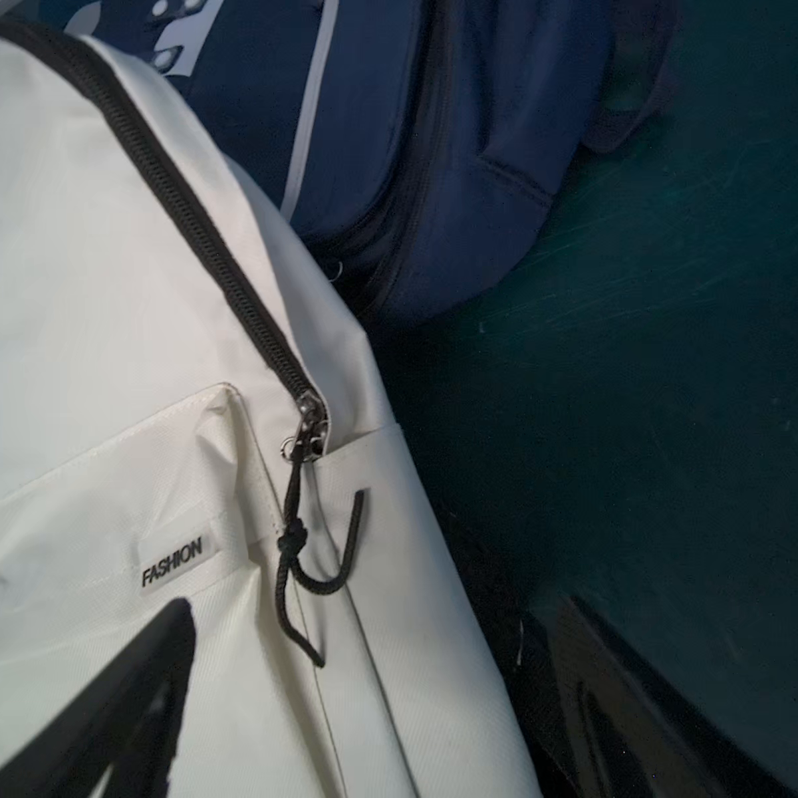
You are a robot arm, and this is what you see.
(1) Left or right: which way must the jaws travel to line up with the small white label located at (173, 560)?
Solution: left
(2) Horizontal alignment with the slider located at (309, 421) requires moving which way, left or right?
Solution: left
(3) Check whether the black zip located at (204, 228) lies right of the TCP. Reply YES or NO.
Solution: NO
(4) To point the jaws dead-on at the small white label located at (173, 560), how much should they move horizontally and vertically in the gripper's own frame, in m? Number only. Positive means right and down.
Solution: (-0.077, 0.051)
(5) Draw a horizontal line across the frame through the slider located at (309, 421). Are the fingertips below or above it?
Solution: below
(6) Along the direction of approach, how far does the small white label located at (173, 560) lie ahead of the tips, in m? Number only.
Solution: 0.068
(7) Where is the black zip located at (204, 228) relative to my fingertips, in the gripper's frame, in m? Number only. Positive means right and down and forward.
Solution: (-0.054, -0.065, 0.092)
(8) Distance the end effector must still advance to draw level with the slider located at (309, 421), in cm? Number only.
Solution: 7.8
